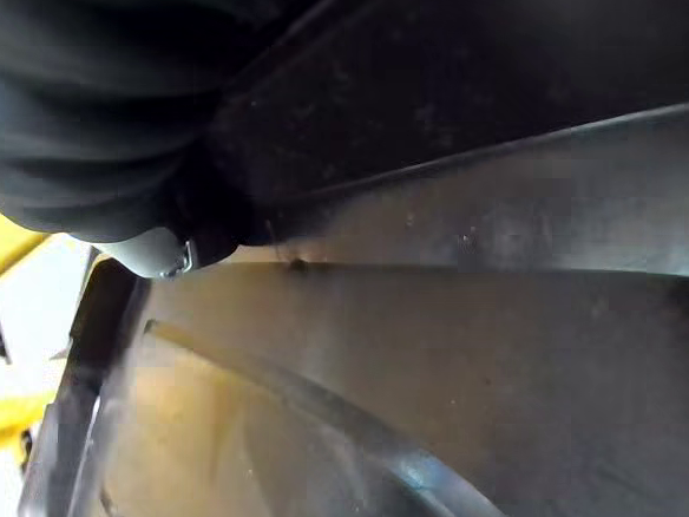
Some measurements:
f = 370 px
Pixel <404, 269> and pixel <673, 216>: which of them is farther from the lens? -> Pixel <404, 269>.
How far is it from pixel <368, 117> over to pixel <517, 283>? -> 0.041 meters.
Work out how far pixel <517, 283> is from the camera's viewpoint. -> 0.068 meters.
Has pixel <441, 387> got more than 0.04 meters of space between it and the camera? -> Yes.
